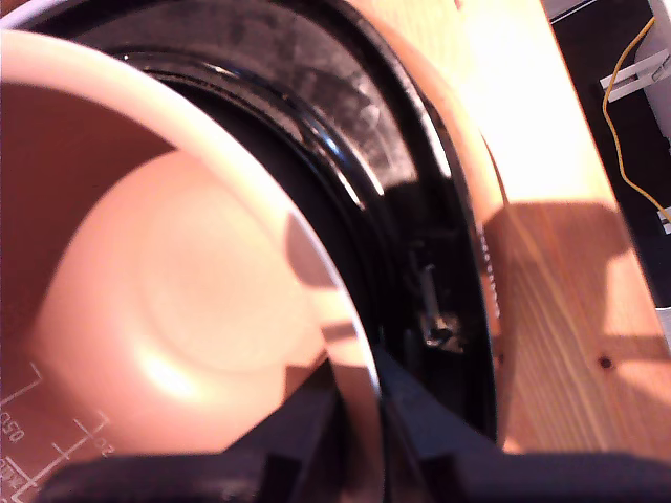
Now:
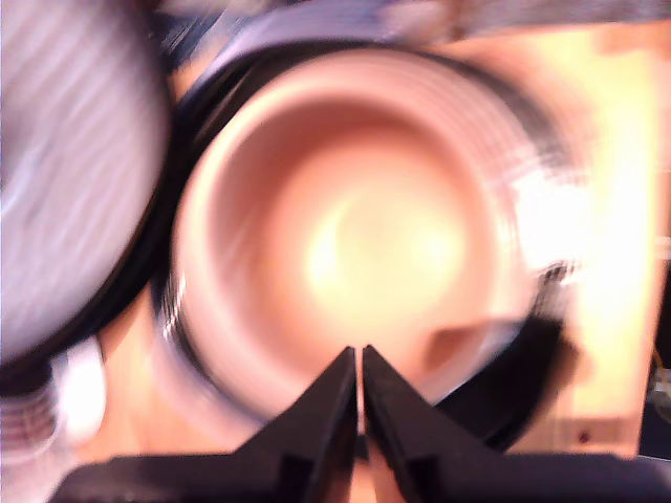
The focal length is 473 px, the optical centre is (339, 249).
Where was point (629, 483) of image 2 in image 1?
on the gripper
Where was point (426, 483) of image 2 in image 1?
on the gripper
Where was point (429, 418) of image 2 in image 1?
on the gripper
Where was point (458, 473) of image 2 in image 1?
on the gripper
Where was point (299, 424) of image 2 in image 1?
on the gripper
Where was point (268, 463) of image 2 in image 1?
on the gripper
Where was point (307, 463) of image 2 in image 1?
on the gripper
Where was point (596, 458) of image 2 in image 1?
on the gripper
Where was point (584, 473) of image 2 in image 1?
on the gripper
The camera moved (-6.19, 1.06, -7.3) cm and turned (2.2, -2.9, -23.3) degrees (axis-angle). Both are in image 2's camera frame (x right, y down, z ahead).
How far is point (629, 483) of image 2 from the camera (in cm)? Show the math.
In image 1: it moves with the camera, so can't triangulate
Depth by eye ≈ 5.2 cm
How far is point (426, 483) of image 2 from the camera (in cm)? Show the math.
In image 1: it moves with the camera, so can't triangulate
Depth by eye ≈ 6.1 cm
